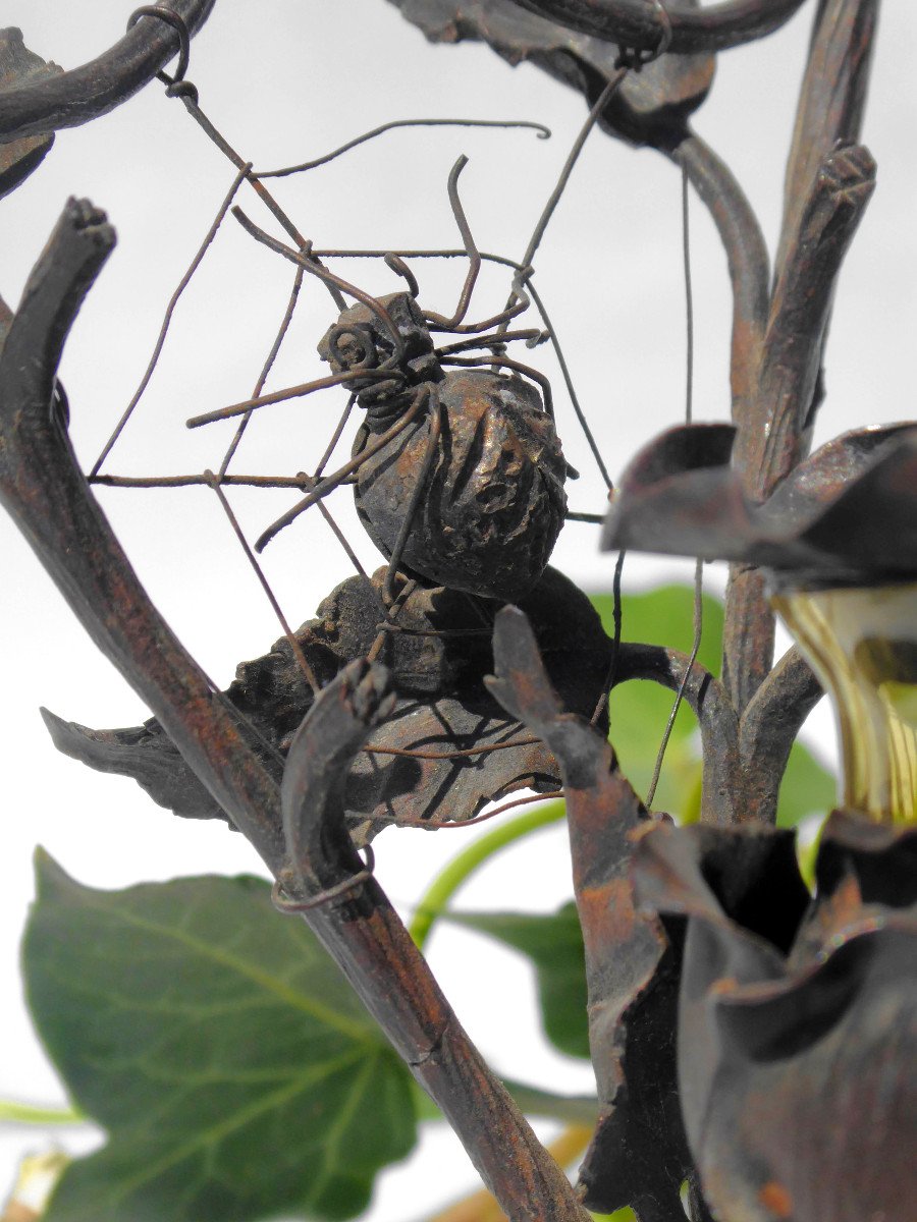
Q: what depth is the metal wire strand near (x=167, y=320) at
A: 282 millimeters
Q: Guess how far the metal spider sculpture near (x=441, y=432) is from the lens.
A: 274 millimeters
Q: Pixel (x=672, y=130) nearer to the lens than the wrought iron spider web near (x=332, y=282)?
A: no
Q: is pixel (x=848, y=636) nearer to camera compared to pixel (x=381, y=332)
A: yes
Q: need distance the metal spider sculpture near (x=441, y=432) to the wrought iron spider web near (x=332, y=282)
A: 28 millimeters
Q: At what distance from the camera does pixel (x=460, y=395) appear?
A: 278 millimeters
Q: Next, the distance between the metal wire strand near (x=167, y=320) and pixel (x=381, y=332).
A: 31 millimeters
